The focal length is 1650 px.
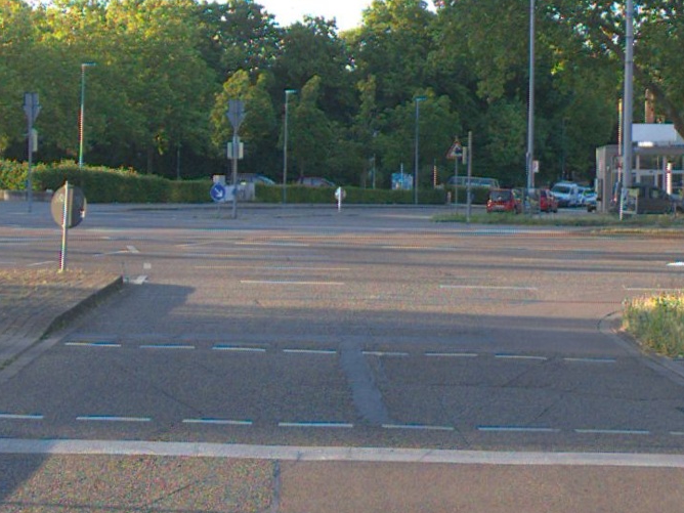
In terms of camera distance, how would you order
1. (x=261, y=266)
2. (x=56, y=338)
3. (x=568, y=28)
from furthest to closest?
1. (x=568, y=28)
2. (x=261, y=266)
3. (x=56, y=338)

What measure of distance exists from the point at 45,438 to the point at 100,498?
1.99m

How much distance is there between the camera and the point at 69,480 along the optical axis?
8.95 metres

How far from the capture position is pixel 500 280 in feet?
86.7

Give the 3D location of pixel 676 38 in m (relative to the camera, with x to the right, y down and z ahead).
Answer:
(13.21, -8.21, 64.80)

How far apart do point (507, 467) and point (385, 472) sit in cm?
72

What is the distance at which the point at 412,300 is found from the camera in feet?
73.6

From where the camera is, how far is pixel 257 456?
982 cm

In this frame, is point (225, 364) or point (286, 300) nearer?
point (225, 364)

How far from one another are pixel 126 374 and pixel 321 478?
16.1ft

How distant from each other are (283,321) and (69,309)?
2.40m

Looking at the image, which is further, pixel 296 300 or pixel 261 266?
pixel 261 266

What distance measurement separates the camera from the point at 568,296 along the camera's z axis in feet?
78.7

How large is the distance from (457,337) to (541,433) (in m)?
6.47

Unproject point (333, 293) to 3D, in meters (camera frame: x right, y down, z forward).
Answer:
(-0.12, 0.50, 23.53)

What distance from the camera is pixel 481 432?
36.5 feet

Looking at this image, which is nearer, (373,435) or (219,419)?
(373,435)

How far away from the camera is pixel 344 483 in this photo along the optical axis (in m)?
9.06

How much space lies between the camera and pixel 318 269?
27.7m

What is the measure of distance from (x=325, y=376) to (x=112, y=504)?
227 inches

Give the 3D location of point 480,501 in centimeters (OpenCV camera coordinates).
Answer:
(72, 121, 864)

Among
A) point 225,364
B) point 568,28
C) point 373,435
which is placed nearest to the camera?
point 373,435

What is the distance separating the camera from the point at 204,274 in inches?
1029
